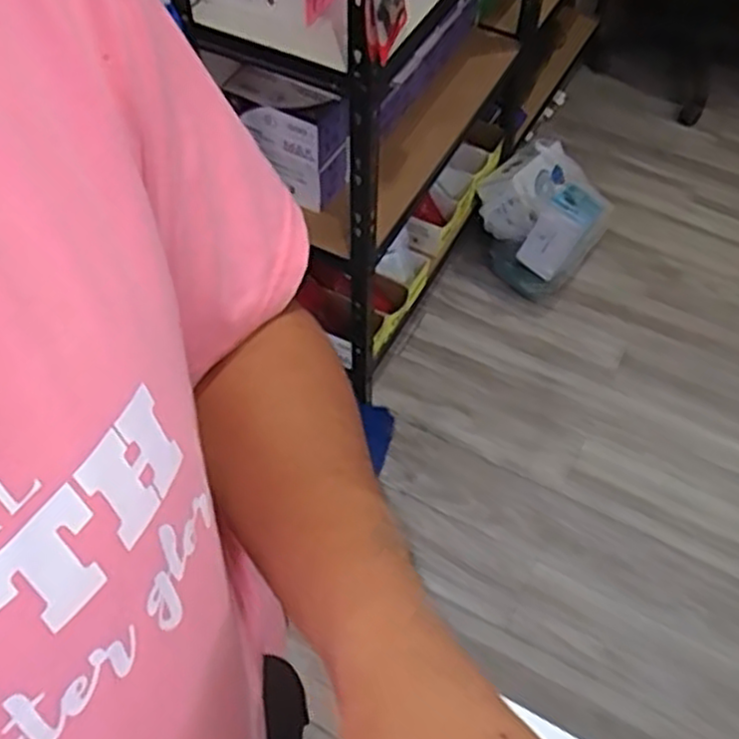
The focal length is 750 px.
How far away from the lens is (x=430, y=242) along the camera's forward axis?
162.5 centimetres

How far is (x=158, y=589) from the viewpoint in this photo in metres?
0.240

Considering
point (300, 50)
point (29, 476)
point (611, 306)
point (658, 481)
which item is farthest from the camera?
point (611, 306)

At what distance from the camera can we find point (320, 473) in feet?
0.994

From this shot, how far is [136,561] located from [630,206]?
195.0 centimetres

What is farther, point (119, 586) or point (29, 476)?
point (119, 586)

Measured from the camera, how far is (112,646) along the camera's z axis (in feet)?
0.737

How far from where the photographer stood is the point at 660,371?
5.566 ft

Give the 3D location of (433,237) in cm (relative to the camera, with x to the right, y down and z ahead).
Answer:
(13.9, -28.6, 162.4)

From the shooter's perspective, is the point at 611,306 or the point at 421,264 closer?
the point at 421,264

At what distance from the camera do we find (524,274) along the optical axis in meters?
1.756

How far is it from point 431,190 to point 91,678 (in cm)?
155.5

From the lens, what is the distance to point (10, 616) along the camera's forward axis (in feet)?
0.632

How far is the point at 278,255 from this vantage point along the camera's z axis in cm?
36.2

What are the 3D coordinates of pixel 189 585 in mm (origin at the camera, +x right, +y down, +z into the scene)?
(-62, 74, 259)

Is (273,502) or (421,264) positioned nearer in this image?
(273,502)

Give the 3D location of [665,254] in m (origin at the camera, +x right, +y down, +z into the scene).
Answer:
(0.741, -0.288, 1.875)

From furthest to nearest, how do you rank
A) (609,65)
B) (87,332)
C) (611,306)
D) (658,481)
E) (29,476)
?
(609,65) > (611,306) > (658,481) > (87,332) > (29,476)

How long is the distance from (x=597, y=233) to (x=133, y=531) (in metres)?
1.811

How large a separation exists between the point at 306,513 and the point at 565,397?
1.431 metres

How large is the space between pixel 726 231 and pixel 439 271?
0.775m

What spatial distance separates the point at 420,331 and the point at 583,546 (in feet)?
1.953

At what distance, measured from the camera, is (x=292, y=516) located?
30.4 cm
